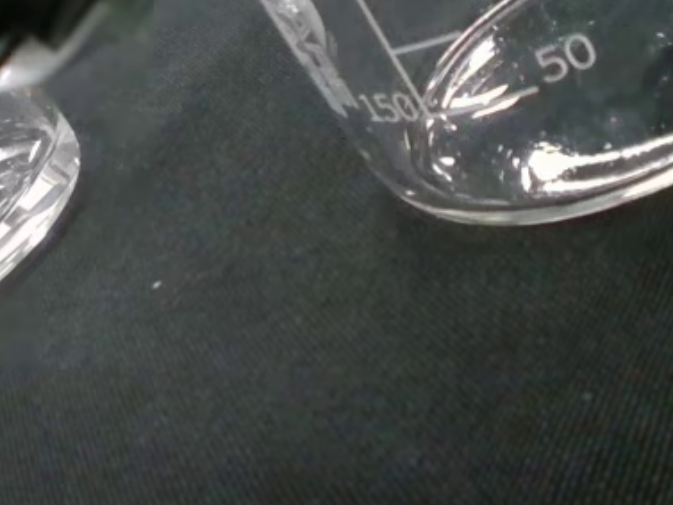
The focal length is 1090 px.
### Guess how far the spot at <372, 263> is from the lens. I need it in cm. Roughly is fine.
13

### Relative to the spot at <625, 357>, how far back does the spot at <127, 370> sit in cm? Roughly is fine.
4

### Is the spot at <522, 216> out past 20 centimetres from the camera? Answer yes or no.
No

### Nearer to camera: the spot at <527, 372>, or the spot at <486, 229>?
spot at <527, 372>

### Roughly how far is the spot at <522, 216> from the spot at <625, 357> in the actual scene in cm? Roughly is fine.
3

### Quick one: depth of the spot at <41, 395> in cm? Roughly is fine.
15

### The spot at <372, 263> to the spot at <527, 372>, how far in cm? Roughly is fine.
3

